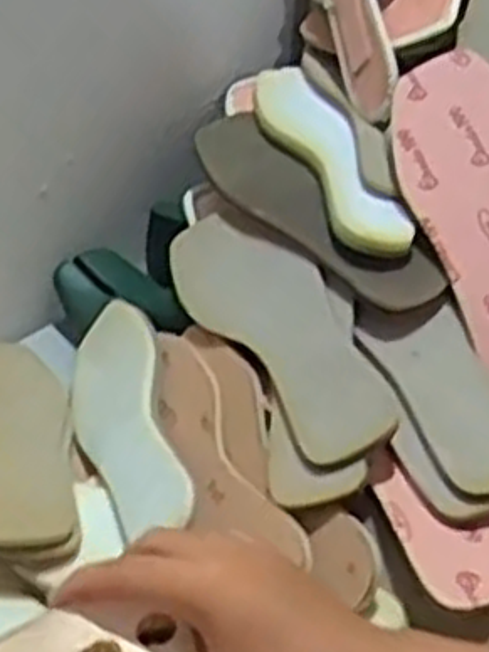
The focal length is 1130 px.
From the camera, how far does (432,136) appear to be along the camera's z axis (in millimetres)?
728

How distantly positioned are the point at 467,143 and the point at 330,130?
125 mm

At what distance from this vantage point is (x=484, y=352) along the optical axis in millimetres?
692

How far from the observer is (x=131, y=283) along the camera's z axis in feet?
2.96

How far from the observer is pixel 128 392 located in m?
0.76

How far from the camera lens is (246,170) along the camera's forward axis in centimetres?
79.2

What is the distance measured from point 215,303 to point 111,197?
167mm

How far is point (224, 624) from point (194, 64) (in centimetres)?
53.5

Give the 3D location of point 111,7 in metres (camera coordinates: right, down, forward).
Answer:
(-0.093, -0.223, 0.781)

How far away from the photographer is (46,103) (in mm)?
798

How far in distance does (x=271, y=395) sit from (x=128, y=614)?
0.26 m

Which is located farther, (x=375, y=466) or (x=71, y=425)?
(x=71, y=425)

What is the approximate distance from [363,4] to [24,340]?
36.4 centimetres

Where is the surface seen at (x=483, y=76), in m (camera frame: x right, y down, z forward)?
(0.155, -0.162, 0.731)

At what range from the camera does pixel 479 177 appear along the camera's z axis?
27.95 inches

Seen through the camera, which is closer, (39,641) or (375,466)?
(39,641)

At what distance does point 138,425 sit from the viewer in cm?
73.0

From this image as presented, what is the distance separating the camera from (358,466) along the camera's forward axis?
63.8cm

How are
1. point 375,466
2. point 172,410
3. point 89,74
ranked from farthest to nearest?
point 89,74
point 172,410
point 375,466

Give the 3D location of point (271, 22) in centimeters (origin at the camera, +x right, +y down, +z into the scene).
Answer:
(2.2, -24.7, 91.4)

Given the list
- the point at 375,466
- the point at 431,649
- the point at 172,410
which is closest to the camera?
the point at 431,649

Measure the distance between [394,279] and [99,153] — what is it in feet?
0.87

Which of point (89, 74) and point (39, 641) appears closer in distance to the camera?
point (39, 641)
